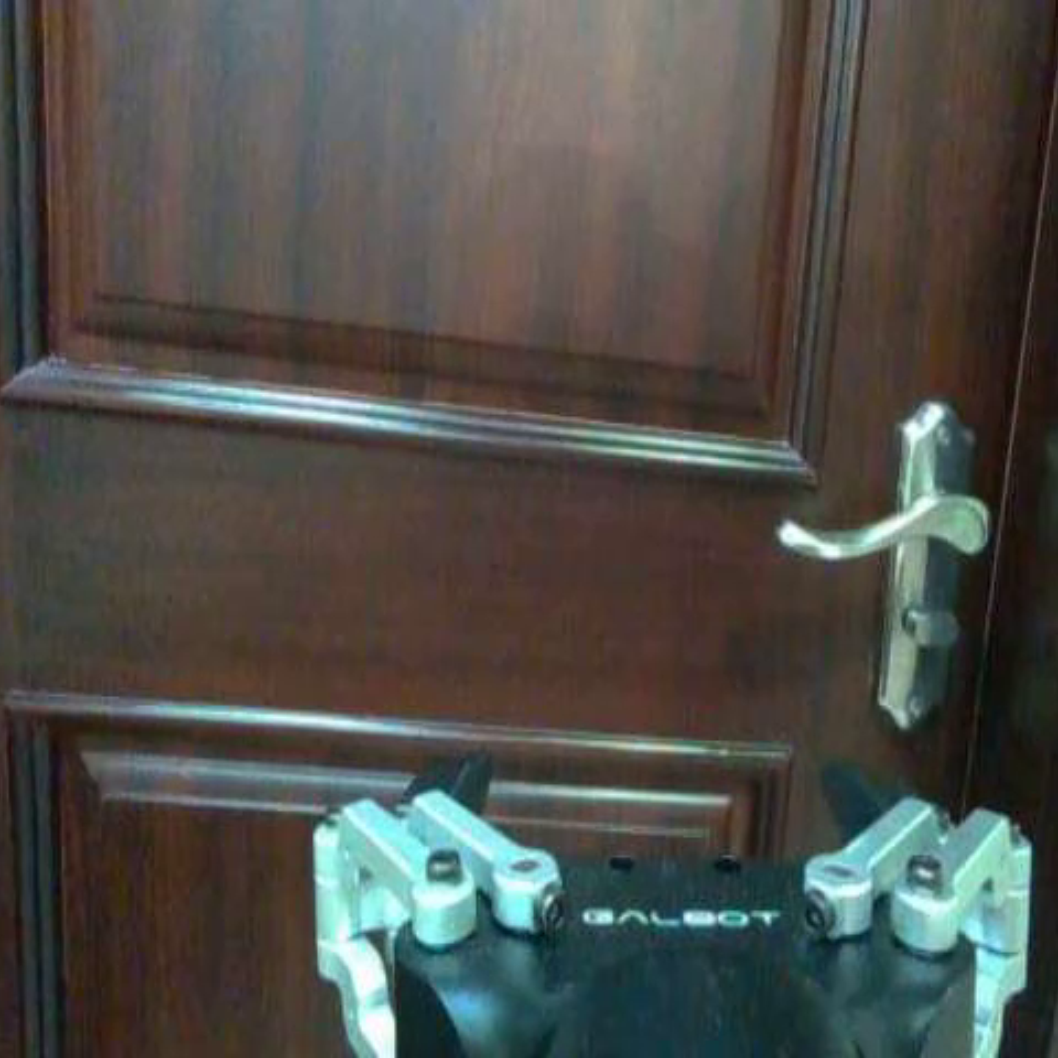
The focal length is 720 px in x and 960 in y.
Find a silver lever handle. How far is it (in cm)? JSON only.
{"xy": [953, 519], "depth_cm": 39.9}
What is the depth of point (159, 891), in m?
0.421
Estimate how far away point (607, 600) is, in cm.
41.9
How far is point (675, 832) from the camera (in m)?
0.444
